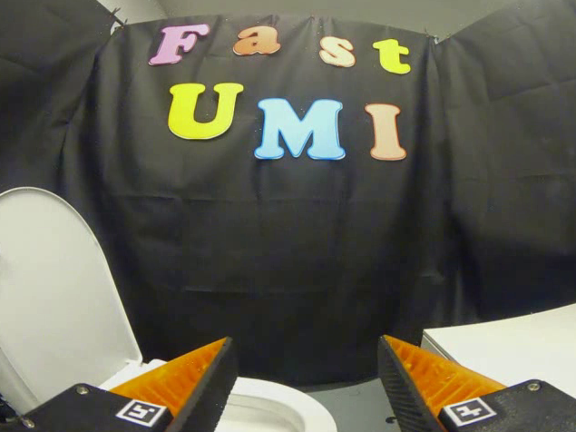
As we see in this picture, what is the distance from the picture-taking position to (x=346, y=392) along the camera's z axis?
1012 millimetres

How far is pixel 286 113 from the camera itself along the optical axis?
118.7 centimetres

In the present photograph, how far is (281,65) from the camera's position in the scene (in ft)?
3.990

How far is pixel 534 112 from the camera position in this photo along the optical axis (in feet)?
2.552

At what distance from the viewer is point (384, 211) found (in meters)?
1.174

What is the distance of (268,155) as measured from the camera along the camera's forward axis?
1162 millimetres

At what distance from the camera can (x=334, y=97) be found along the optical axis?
1.208 metres

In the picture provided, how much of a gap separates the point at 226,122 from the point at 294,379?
1286 mm

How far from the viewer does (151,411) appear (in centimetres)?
7.1

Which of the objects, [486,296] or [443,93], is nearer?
[486,296]

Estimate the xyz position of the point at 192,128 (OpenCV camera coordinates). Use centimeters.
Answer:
(-40.2, -41.7, 115.3)

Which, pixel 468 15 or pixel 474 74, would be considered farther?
pixel 468 15

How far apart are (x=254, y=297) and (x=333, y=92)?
1.053 meters

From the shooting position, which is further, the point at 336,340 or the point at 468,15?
the point at 468,15

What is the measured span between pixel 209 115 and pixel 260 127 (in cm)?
22.9

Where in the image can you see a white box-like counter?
(551, 350)

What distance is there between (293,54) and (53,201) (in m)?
1.231

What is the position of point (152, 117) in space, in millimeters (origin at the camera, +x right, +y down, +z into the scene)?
(-592, -485, 1133)
